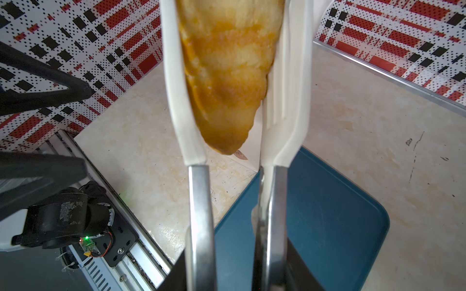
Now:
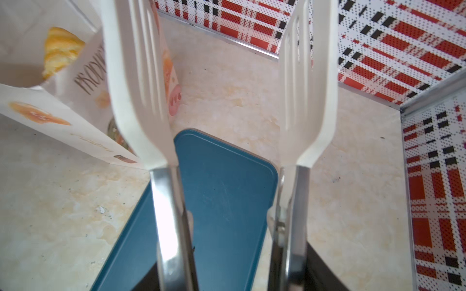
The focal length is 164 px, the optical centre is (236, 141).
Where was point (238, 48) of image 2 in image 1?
[356, 66]
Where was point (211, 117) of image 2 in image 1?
[316, 135]
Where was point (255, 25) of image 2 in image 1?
[384, 44]
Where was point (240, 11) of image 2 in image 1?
[370, 28]
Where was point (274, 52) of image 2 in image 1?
[399, 75]
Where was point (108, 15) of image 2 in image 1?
moved
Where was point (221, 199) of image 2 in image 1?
[316, 223]
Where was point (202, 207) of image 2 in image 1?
[295, 223]
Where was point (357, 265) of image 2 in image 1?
out of view
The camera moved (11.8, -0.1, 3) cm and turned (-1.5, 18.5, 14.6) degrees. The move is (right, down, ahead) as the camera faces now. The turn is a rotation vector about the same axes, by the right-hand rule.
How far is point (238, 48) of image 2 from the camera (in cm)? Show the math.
In image 1: (356, 66)
Lens distortion: small, but non-square pixels can throw off triangulation
Depth by eye ≈ 54.5 cm
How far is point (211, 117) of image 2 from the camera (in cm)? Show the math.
In image 1: (316, 135)
Lens distortion: small
With the camera's turn undone = (316, 135) rotated by (1.5, -18.5, -14.6) degrees = (254, 120)
Parallax in x = 254 − 211 = 43 px
Pixels from centre = 254 − 236 = 18 px
Depth = (focal length × move right − pixels from centre × move ahead) ÷ parallax = (164 × 11.8 − 18 × 3) ÷ 43 = (1935.2 − 54) ÷ 43 = 1881.2 ÷ 43 = 43.7 cm
